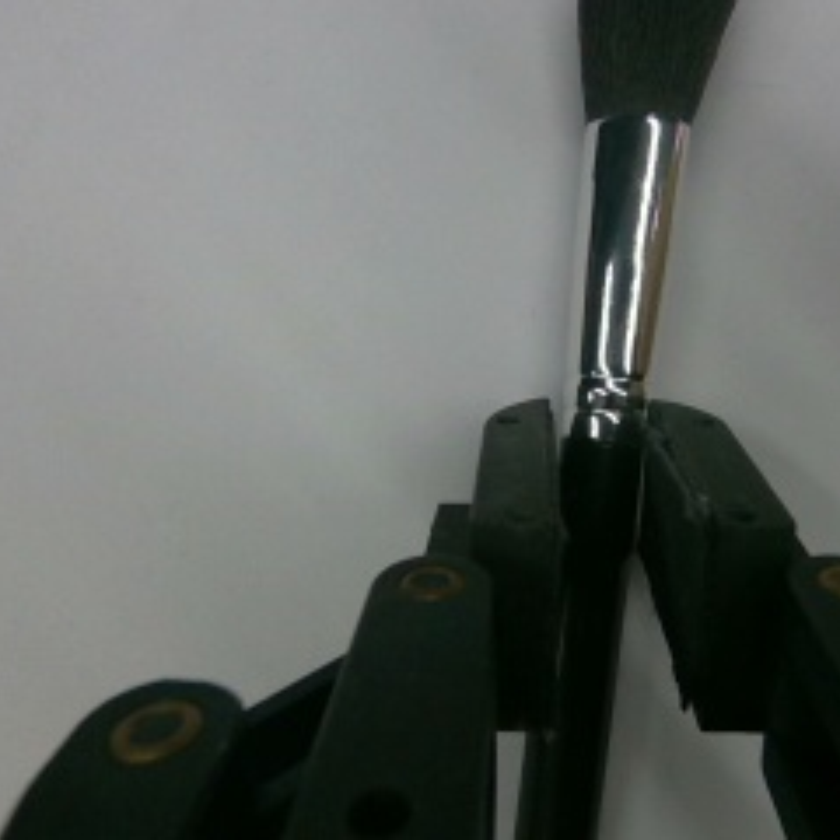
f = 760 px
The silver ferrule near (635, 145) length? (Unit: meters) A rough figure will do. 0.04 m
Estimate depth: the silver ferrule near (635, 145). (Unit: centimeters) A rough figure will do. 9 cm
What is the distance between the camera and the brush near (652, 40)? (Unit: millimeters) 87 mm
